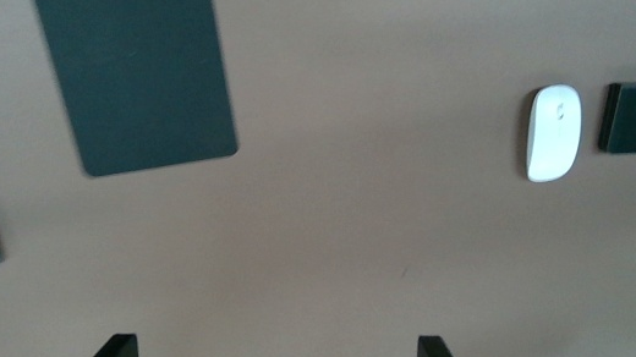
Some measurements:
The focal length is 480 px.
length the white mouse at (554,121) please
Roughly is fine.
11 cm.
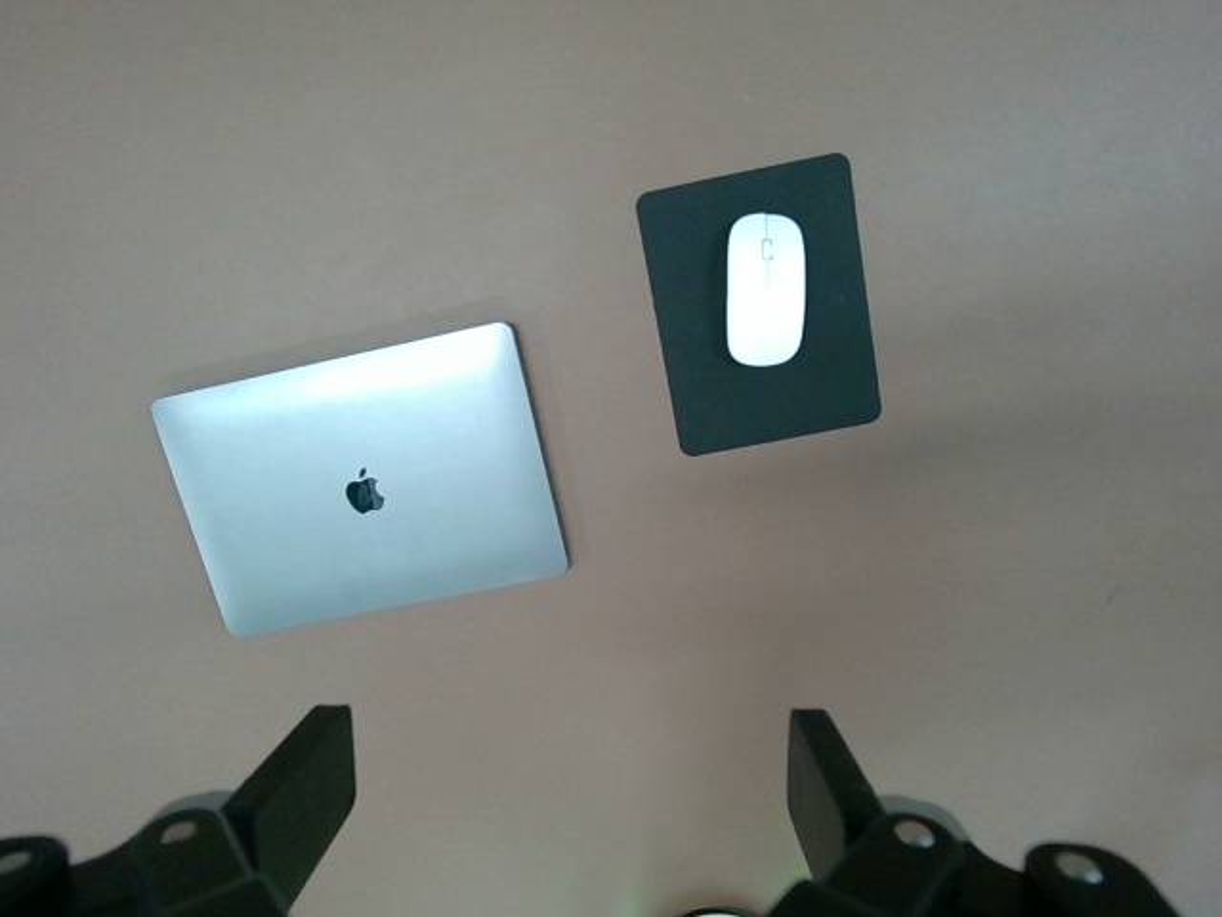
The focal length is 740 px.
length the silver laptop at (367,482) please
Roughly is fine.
30 cm.
